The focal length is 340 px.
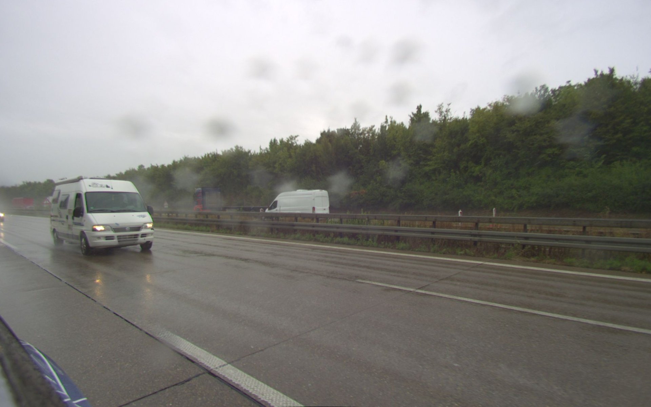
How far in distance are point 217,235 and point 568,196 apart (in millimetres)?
28545

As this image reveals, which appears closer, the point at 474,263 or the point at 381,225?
the point at 474,263

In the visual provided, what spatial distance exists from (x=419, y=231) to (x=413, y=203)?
27.1 meters

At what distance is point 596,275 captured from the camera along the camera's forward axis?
7.79 meters

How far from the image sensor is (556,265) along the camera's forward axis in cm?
837

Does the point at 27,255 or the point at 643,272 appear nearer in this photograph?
the point at 643,272

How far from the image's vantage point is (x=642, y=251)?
297 inches

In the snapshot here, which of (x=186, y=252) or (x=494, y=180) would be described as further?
(x=494, y=180)

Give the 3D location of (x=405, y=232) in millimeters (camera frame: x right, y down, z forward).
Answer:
(2905, 1018, 11570)

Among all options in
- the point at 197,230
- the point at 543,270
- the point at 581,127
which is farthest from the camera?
the point at 581,127

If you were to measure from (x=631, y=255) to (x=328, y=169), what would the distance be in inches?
1652

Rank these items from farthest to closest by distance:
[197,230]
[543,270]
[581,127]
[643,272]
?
[581,127]
[197,230]
[543,270]
[643,272]

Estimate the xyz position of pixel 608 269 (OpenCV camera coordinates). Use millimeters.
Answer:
(6593, 1499, 7743)

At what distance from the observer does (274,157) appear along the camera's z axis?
5790cm

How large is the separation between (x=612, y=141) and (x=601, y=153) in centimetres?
122

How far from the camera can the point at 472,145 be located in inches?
1367

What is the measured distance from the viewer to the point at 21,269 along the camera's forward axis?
854 centimetres

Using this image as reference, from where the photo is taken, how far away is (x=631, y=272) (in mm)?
7405

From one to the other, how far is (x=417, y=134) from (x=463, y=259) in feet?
118

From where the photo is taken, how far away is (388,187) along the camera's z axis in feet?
136

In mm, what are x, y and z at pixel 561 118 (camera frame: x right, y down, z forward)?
(23377, -7860, 32821)

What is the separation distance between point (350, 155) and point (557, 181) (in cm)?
2383

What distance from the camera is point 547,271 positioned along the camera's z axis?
815cm
